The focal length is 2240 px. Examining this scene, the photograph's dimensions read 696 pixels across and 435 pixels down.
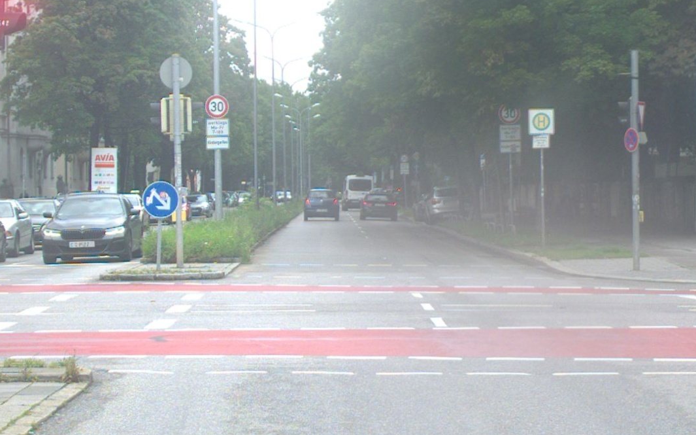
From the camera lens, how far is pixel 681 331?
75.1 ft

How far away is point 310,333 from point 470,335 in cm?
163

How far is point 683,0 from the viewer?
55.5m

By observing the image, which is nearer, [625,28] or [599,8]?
[625,28]

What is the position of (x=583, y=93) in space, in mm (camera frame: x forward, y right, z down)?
(58399, 6149, -3188)

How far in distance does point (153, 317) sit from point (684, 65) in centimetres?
3209

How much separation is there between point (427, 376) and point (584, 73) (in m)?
38.7

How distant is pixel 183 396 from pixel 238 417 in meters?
1.30

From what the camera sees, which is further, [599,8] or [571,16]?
[599,8]

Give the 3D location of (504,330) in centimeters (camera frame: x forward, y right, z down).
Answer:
(2321, 163, 116)

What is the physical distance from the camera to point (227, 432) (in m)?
13.7

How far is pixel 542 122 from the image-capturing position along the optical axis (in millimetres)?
61535

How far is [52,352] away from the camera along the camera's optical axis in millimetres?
20334

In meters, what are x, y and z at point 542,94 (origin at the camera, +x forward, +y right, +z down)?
(61.88, 5.36, -3.37)

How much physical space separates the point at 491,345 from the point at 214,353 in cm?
286

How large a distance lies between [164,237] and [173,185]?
7.96 meters

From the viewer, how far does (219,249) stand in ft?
147

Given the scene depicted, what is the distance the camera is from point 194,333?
23125 millimetres

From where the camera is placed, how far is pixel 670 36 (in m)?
53.8

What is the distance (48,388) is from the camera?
16.1 m
